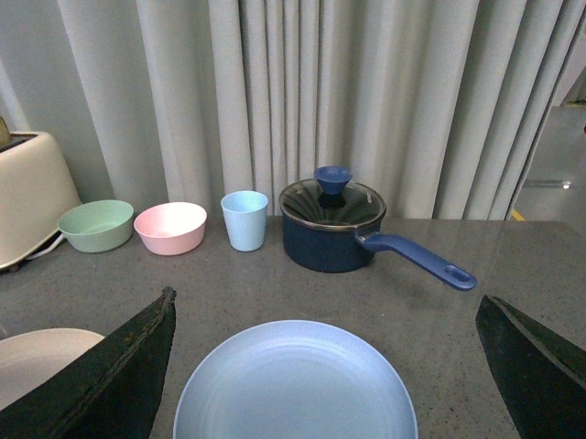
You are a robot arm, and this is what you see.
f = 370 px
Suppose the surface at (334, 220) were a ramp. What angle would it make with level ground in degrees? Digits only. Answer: 1
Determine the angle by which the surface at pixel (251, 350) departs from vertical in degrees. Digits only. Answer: 53
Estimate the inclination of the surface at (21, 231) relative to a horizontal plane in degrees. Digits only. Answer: 87
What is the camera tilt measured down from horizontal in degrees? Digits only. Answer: 29
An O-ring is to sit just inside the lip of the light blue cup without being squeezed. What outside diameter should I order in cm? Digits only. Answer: 7
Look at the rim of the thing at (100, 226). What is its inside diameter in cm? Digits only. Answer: 11
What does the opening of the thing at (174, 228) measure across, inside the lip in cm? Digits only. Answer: 11
